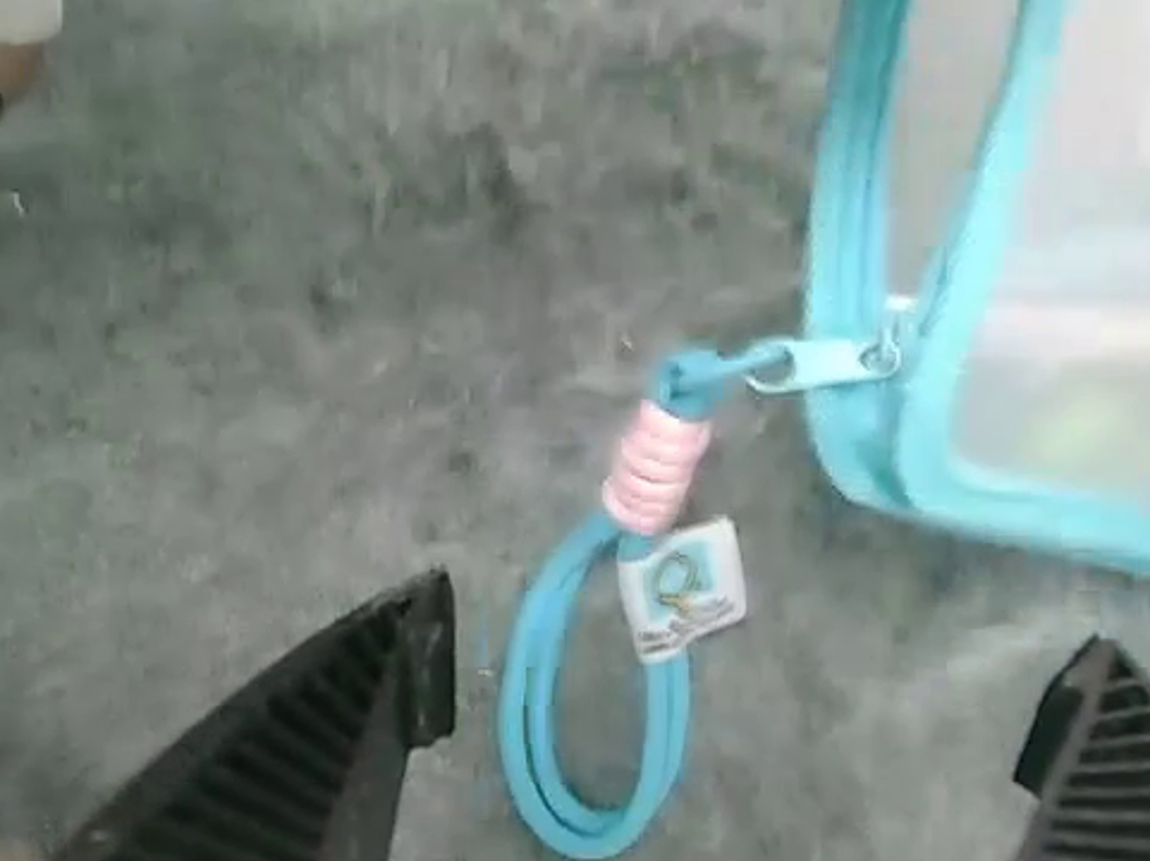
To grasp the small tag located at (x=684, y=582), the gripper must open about 31 mm.
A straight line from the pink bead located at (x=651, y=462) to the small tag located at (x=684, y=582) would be 39 mm long.
